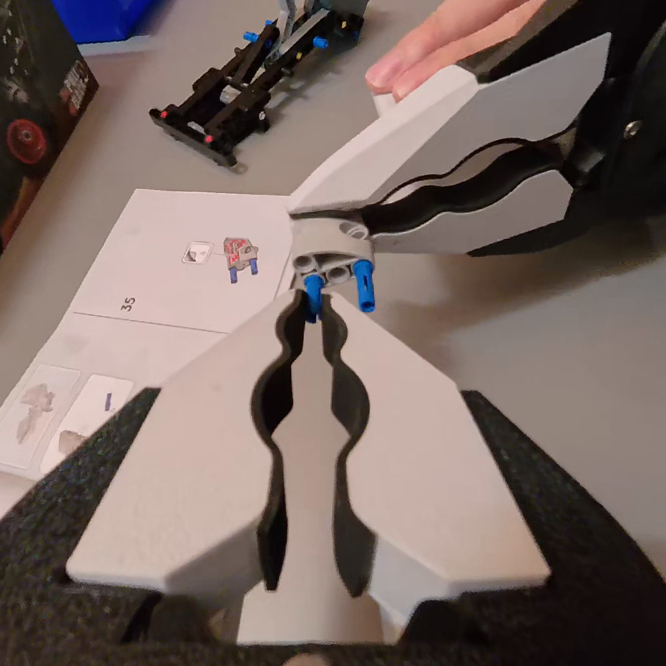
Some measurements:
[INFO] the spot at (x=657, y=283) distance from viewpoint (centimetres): 24
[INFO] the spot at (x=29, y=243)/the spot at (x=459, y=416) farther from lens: spot at (x=29, y=243)
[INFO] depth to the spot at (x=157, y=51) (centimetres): 41
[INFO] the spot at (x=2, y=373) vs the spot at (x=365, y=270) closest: spot at (x=365, y=270)
